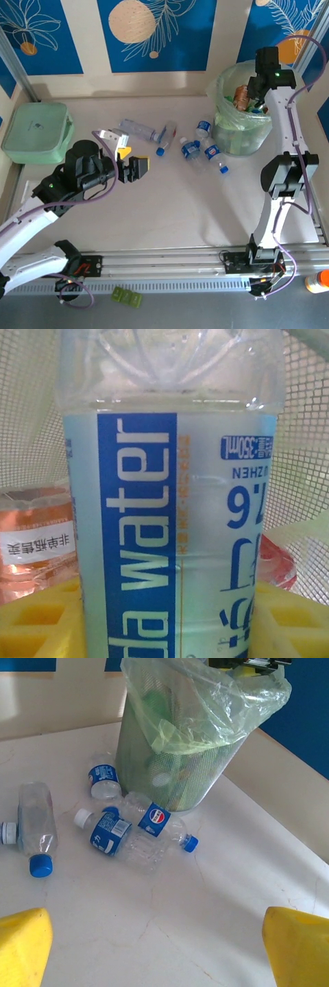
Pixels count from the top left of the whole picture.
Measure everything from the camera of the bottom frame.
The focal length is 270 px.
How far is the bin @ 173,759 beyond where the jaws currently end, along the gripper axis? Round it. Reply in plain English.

About 38 centimetres, forward only.

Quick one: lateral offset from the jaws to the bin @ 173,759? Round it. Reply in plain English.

3 centimetres to the right to line up with the bin @ 173,759.

